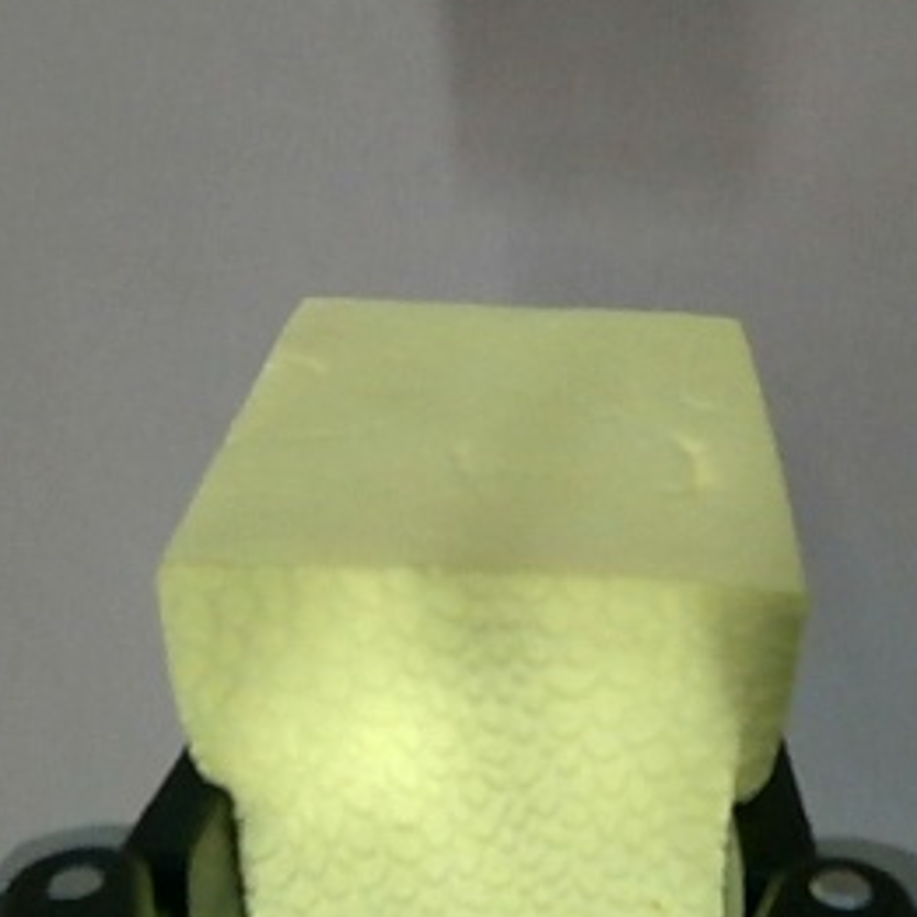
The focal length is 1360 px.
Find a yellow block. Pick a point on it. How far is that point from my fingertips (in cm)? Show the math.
Where the fingertips would meet: at (492, 811), depth: about 16.4 cm
Yellow block: at (484, 600), depth: about 12.9 cm
Ahead = object depth - fingertip depth = 12.9 - 16.4 = -3.5 cm
Right of the fingertips: about 0.1 cm
Down from the fingertips: about -3.4 cm
Straight-line distance = sqrt(ahead^2 + right^2 + down^2) = sqrt((-3.5)^2 + 0.1^2 + (-3.4)^2) = 4.9 cm
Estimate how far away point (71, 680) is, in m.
0.324
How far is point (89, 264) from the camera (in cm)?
28.8
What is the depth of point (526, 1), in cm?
26.8
